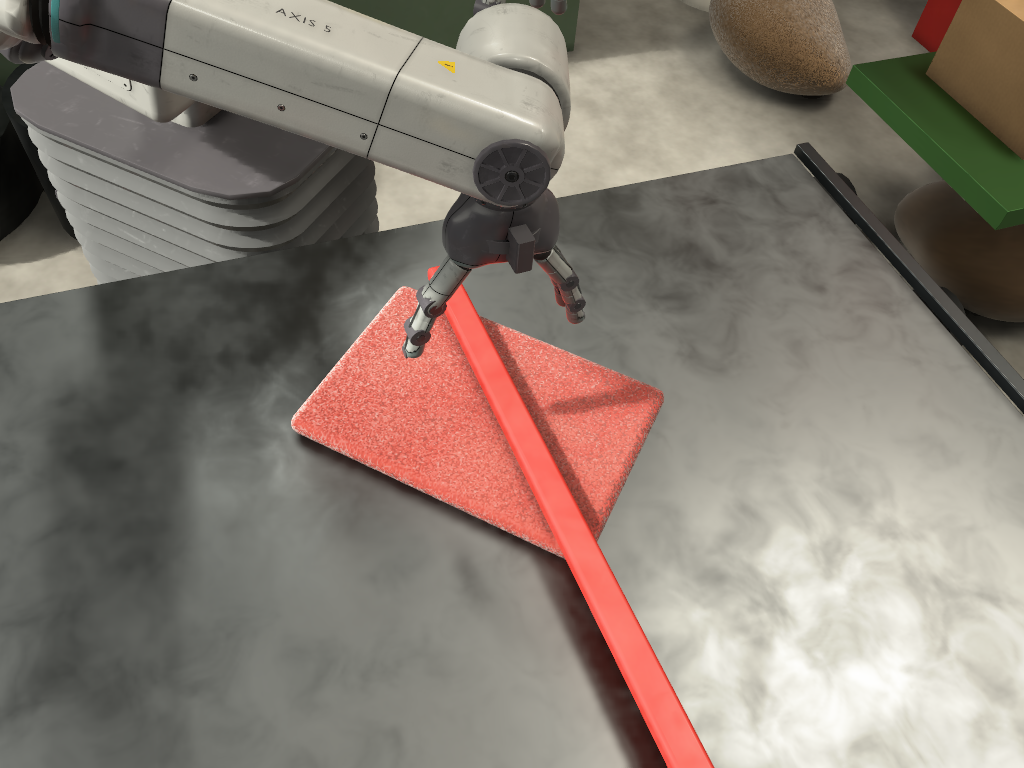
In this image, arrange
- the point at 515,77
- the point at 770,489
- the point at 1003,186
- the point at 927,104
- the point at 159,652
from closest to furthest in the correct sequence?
1. the point at 515,77
2. the point at 159,652
3. the point at 770,489
4. the point at 1003,186
5. the point at 927,104

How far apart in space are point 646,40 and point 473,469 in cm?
257.0

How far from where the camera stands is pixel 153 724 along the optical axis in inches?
25.45

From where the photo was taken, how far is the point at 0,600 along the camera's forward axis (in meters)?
0.700

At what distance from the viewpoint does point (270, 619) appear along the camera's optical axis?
703 millimetres

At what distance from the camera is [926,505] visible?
811 mm

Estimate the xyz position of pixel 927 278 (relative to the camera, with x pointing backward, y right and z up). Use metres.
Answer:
(-0.990, 0.498, 0.126)

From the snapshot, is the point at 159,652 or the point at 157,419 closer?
the point at 159,652

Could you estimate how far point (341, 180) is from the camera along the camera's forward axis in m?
1.153

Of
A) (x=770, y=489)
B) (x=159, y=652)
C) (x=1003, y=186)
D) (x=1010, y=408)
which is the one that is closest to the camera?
(x=159, y=652)

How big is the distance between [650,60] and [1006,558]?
2.441 meters

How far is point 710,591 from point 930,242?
1732mm

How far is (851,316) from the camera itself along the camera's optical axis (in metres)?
0.964

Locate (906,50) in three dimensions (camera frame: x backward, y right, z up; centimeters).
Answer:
(-299.8, 143.1, 121.0)

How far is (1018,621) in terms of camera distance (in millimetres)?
742

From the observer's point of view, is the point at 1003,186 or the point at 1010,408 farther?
the point at 1003,186

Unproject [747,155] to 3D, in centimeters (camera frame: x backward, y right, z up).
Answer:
(-255.5, 72.8, 70.6)

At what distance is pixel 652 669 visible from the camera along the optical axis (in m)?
0.655

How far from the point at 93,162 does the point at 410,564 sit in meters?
0.723

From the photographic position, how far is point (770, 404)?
0.877m

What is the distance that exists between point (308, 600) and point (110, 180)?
675mm

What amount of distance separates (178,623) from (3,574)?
163 millimetres

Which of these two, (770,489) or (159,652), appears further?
(770,489)
